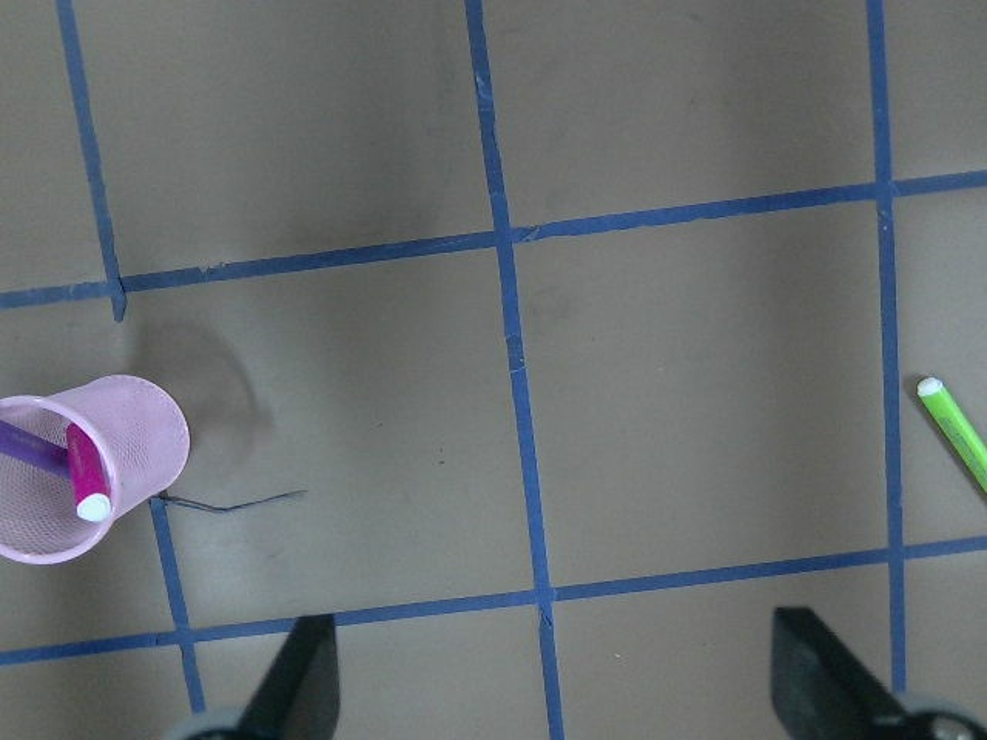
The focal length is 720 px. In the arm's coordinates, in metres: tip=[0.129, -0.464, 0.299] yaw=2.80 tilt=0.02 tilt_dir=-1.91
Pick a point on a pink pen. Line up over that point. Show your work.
Pink pen: at (87, 477)
Spot straight below the gripper: (516, 417)
Gap right in the image ~ -0.224 m
Gap up in the image ~ -0.012 m
Image right, in the arm's axes = (cos(yaw), sin(yaw)) = (cos(2.80), sin(2.80)) = (-0.942, 0.335)
Image up, in the arm's axes = (-sin(yaw), cos(yaw)) = (-0.335, -0.942)
Move = gap right * image right + gap up * image up = -0.224 * (-0.942, 0.335) + (-0.012) * (-0.335, -0.942) = (0.215, -0.064) m
Target = tip + move = (0.129, -0.464) + (0.215, -0.064) = (0.344, -0.528) m
Length of the move = sqrt(0.215**2 + (-0.064)**2) = 0.224 m
Already lined up (within 0.02 m)? 0.224 >= 0.02, so no
